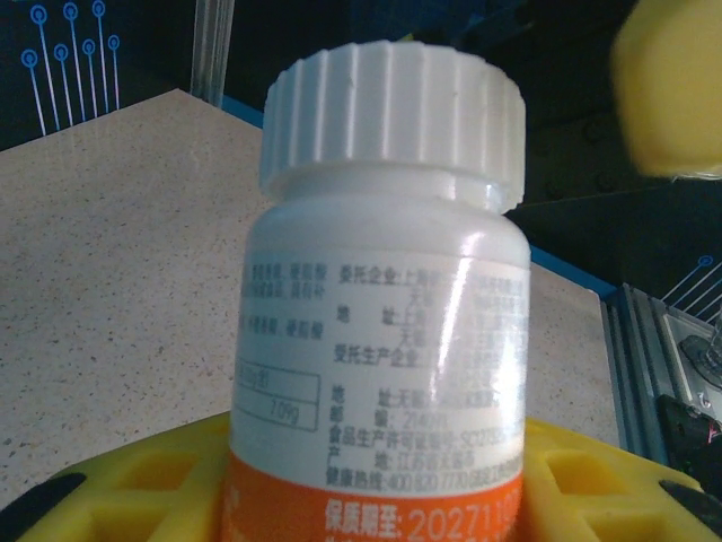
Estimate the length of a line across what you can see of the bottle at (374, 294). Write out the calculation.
Physical size ≈ 4.0 cm
Edge pixels: (242, 288), (527, 302)
Size in pixels = √((527 − 242)² + (302 − 288)²) = 285 px
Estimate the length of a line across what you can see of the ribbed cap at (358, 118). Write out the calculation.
Physical size ≈ 3.8 cm
Edge pixels: (265, 112), (524, 131)
Size in pixels = √((524 − 265)² + (131 − 112)²) = 260 px
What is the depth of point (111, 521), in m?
0.055
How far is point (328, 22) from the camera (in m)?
0.606
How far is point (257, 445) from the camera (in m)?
0.055
